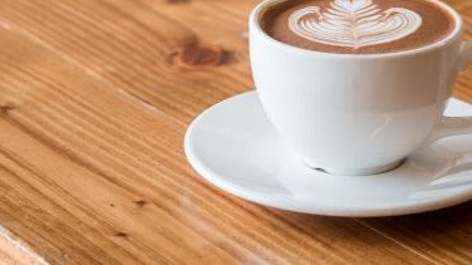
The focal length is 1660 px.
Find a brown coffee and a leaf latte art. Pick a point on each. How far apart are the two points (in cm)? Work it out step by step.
Brown coffee: at (358, 23), depth ≈ 74.5 cm
Leaf latte art: at (353, 23), depth ≈ 74.6 cm
Difference across the image ≈ 0.2 cm
Depth difference = 74.6 − 74.5 = 0.1 cm
Total distance = √(difference across the image² + depth difference²) = √(0.2² + 0.1²) = 0.2 cm
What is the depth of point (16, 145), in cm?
80.2
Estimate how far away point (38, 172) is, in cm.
77.3
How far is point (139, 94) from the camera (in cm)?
85.9
